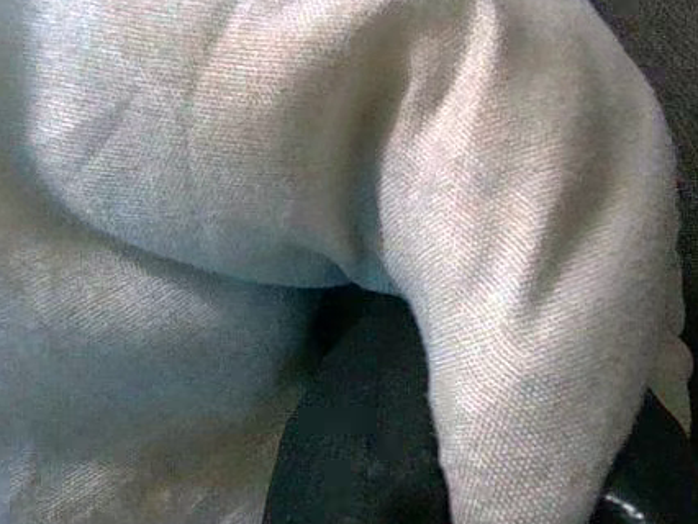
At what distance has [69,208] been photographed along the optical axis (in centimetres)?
7.2

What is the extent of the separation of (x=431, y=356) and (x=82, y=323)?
3.8 cm

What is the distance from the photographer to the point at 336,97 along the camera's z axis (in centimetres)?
6.1

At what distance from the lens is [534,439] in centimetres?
5.5

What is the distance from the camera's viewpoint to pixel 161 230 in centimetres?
7.0

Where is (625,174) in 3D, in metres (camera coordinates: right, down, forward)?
(0.025, -0.008, 0.060)

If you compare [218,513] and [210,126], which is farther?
[218,513]

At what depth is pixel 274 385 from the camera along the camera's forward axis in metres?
0.08

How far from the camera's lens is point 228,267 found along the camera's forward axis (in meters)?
0.07

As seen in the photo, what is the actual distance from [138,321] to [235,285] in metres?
0.01

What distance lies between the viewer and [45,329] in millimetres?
74

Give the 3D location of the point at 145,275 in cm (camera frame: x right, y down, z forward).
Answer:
(-2.2, 0.1, 7.5)

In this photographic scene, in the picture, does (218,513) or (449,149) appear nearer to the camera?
(449,149)

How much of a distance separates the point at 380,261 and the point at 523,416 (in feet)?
0.07

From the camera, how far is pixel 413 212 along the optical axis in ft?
0.20

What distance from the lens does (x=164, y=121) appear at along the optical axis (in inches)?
2.51

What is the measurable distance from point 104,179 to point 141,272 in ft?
0.04

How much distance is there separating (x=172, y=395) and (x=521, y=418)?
43mm

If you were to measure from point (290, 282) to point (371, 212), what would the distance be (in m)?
0.01

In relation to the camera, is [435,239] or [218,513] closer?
[435,239]

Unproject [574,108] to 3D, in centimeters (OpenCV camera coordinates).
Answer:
(2.0, -1.4, 5.9)
